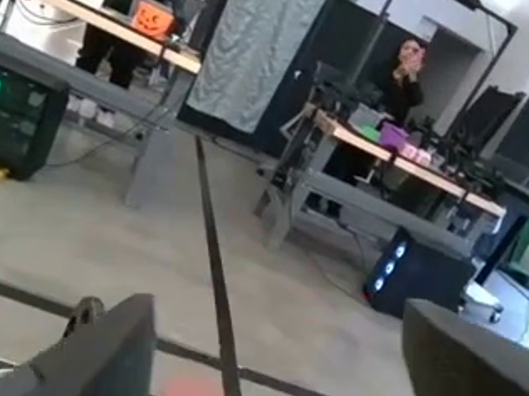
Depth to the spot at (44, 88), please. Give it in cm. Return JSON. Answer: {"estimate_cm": 242.2}
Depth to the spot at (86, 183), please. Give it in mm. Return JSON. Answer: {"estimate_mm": 2861}
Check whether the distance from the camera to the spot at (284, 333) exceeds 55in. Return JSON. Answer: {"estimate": true}
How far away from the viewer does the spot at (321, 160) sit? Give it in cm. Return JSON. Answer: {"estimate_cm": 321.3}
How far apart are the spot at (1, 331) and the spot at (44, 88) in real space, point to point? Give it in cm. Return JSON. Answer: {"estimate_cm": 125.3}
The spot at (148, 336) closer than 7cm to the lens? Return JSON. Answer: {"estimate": false}
